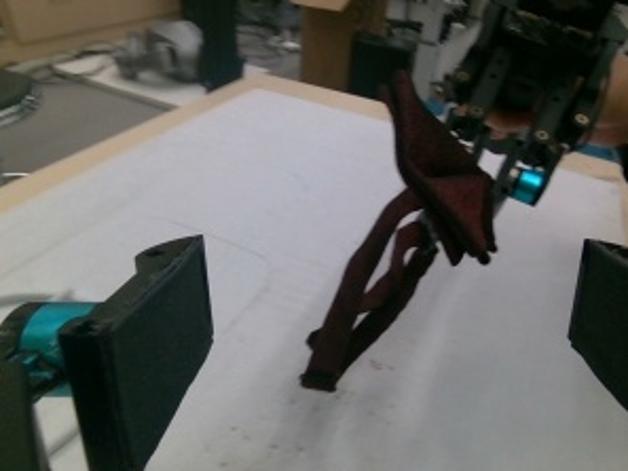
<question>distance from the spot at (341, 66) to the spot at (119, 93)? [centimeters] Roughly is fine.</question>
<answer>108</answer>
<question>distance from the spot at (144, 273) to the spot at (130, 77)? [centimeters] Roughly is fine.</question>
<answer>255</answer>
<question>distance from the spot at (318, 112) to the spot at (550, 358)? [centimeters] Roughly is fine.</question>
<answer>44</answer>
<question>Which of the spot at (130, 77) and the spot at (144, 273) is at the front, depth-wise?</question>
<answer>spot at (144, 273)</answer>
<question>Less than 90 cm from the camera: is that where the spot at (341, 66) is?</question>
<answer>No.</answer>
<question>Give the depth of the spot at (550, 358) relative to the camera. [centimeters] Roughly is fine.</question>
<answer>31</answer>
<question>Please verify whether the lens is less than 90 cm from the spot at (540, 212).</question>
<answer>Yes.</answer>
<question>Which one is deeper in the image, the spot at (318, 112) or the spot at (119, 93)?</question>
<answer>spot at (119, 93)</answer>
